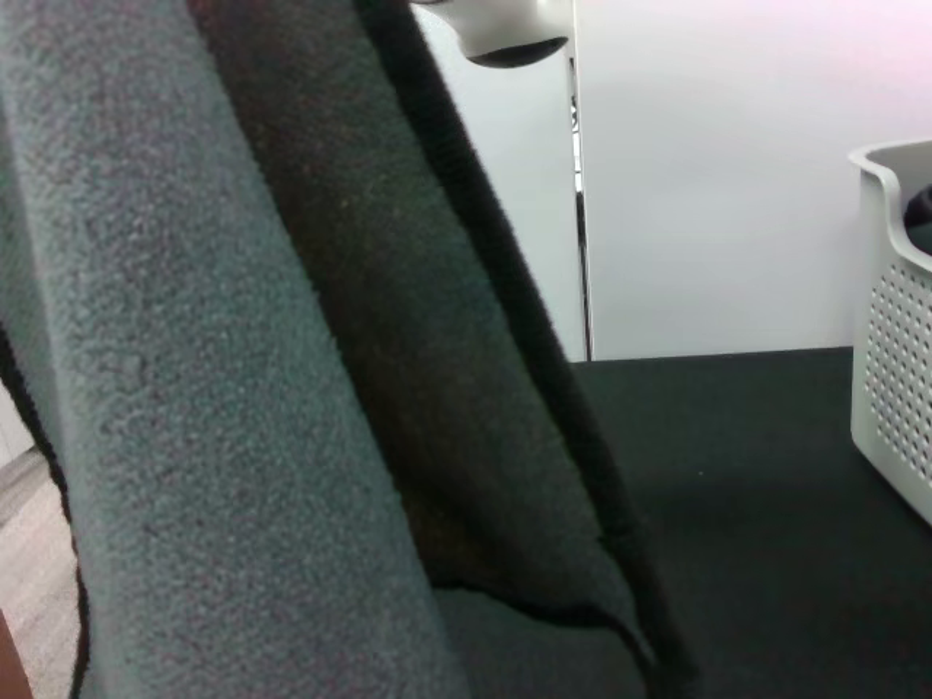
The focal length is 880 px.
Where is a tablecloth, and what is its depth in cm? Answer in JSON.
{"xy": [727, 439], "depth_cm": 59.2}
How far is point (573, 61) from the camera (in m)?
0.639
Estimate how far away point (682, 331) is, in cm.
71.2
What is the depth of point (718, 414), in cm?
62.5
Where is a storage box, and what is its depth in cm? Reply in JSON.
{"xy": [890, 321], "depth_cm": 49.3}
